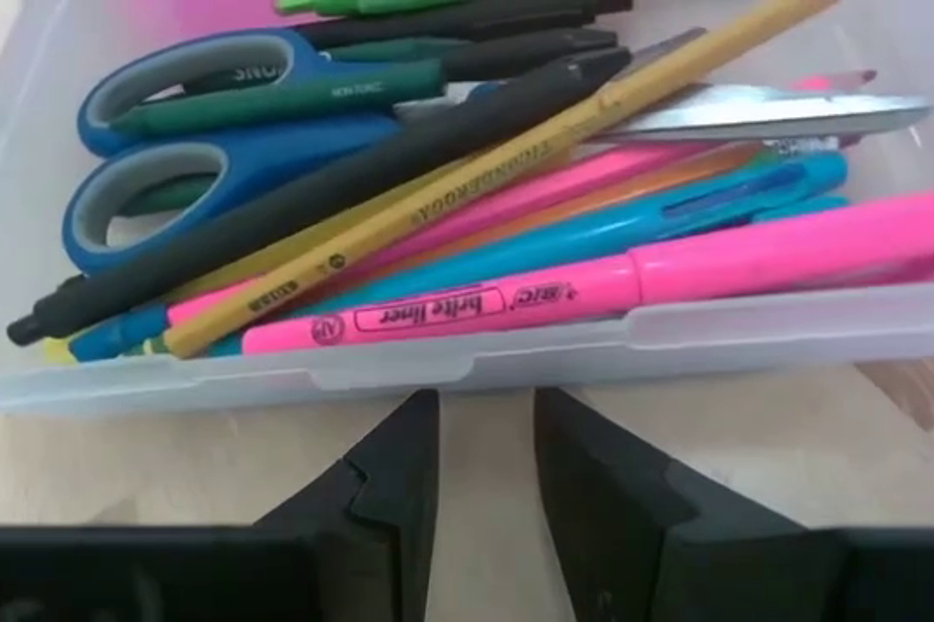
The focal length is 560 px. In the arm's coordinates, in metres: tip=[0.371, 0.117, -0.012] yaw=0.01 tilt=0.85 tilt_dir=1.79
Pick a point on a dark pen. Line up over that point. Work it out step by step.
Dark pen: at (488, 120)
Going straight down, the gripper lands at: (492, 418)
Gap right in the picture ~ 0.006 m
Gap up in the picture ~ 0.052 m
Picture right, in the arm's axes = (cos(yaw), sin(yaw)) = (cos(0.01), sin(0.01)) = (1.000, 0.010)
Picture up, in the arm's axes = (-sin(yaw), cos(yaw)) = (-0.010, 1.000)
Move = gap right * picture right + gap up * picture up = 0.006 * (1.000, 0.010) + 0.052 * (-0.010, 1.000) = (0.005, 0.052) m
New position = tip + move = (0.371, 0.117) + (0.005, 0.052) = (0.376, 0.169) m
Distance to move = sqrt(0.005**2 + 0.052**2) = 0.052 m
Lined up already (within 0.02 m)? 0.052 >= 0.02, so no
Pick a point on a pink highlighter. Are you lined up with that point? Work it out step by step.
Pink highlighter: at (876, 235)
Going straight down, the gripper lands at: (492, 418)
Gap right in the picture ~ 0.068 m
Gap up in the picture ~ 0.022 m
Picture right, in the arm's axes = (cos(yaw), sin(yaw)) = (cos(0.01), sin(0.01)) = (1.000, 0.010)
Picture up, in the arm's axes = (-sin(yaw), cos(yaw)) = (-0.010, 1.000)
Move = gap right * picture right + gap up * picture up = 0.068 * (1.000, 0.010) + 0.022 * (-0.010, 1.000) = (0.068, 0.023) m
New position = tip + move = (0.371, 0.117) + (0.068, 0.023) = (0.439, 0.140) m
Distance to move = sqrt(0.068**2 + 0.023**2) = 0.072 m
Lined up (within 0.02 m)? 0.072 >= 0.02, so no
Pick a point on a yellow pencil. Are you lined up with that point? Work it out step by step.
Yellow pencil: at (749, 28)
Going straight down, the gripper lands at: (492, 418)
Gap right in the picture ~ 0.056 m
Gap up in the picture ~ 0.063 m
Picture right, in the arm's axes = (cos(yaw), sin(yaw)) = (cos(0.01), sin(0.01)) = (1.000, 0.010)
Picture up, in the arm's axes = (-sin(yaw), cos(yaw)) = (-0.010, 1.000)
Move = gap right * picture right + gap up * picture up = 0.056 * (1.000, 0.010) + 0.063 * (-0.010, 1.000) = (0.055, 0.064) m
New position = tip + move = (0.371, 0.117) + (0.055, 0.064) = (0.426, 0.181) m
Distance to move = sqrt(0.055**2 + 0.064**2) = 0.084 m
Lined up (within 0.02 m)? 0.084 >= 0.02, so no
